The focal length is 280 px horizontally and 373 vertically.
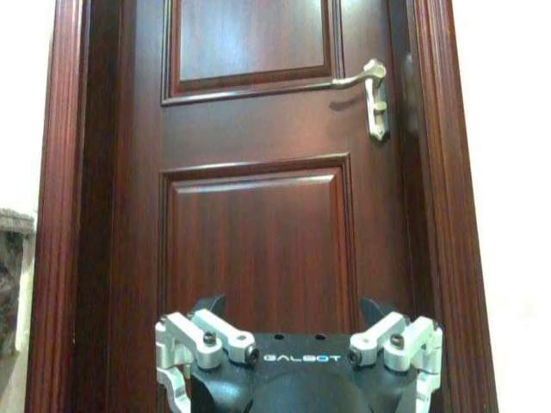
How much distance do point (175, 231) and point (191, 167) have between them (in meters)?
0.121

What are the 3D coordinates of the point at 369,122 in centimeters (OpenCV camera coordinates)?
(20.3, -15.0, 63.3)

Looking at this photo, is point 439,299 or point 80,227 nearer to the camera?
point 439,299

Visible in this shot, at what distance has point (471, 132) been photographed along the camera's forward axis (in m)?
0.521

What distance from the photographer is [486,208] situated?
503 mm

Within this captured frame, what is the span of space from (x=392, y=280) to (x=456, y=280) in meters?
0.137

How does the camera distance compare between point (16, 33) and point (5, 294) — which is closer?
point (5, 294)

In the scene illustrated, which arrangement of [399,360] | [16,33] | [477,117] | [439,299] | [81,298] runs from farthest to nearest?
1. [16,33]
2. [81,298]
3. [477,117]
4. [439,299]
5. [399,360]

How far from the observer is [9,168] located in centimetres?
59.0

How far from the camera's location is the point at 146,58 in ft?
2.328

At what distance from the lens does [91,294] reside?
591 millimetres

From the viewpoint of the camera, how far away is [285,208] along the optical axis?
63.8 cm

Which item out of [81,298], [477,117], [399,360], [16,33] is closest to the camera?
[399,360]

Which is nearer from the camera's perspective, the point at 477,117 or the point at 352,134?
the point at 477,117

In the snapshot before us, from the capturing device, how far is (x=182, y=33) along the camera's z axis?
71.1 centimetres

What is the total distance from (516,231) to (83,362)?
2.786 ft

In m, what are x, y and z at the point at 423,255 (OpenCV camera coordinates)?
(0.272, 0.065, 0.530)

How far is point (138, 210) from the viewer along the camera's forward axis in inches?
26.19

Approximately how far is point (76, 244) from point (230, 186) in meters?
0.327

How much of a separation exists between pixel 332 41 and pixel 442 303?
49.2 cm

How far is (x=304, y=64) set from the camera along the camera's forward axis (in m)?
0.672

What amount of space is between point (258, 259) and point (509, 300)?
47.1 centimetres

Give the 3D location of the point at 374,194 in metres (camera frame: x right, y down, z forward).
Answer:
(0.210, -0.026, 0.620)
